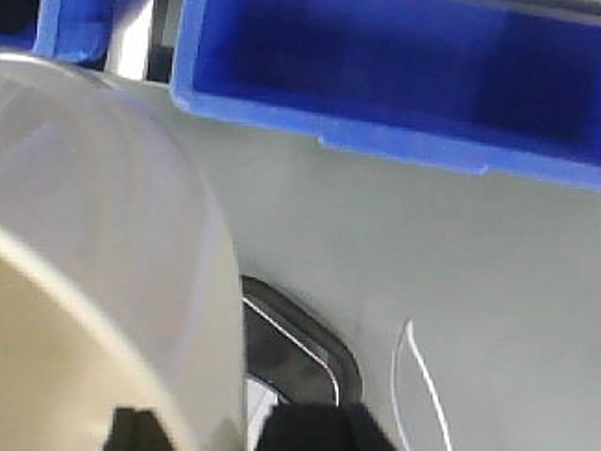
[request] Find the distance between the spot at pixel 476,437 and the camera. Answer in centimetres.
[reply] ~102 cm
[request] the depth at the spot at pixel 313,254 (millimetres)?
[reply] ~984 mm
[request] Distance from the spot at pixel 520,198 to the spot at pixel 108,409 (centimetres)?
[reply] ~90 cm
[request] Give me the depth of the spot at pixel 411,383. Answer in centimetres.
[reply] ~101 cm
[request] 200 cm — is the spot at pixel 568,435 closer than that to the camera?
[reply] yes
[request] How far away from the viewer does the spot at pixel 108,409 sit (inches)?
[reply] ~7 in
